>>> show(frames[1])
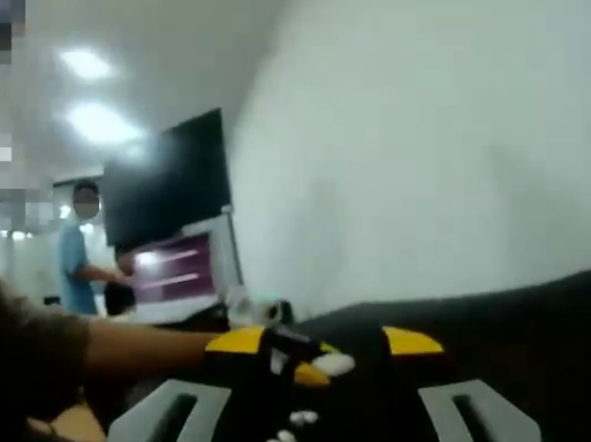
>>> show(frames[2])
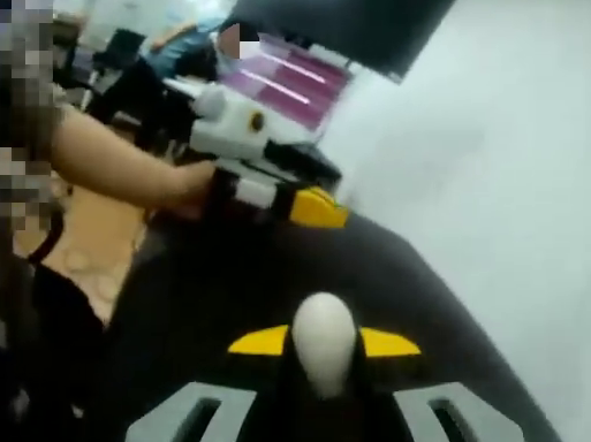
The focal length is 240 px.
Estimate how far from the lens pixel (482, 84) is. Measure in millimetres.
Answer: 637
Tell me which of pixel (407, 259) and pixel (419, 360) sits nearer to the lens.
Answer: pixel (419, 360)
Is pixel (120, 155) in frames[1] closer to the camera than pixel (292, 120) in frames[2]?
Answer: No.
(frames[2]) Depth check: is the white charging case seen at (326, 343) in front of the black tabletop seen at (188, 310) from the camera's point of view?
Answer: Yes.
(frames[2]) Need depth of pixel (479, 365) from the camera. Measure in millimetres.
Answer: 271
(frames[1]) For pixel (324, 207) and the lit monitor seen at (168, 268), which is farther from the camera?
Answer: pixel (324, 207)
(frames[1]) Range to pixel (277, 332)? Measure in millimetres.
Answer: 371
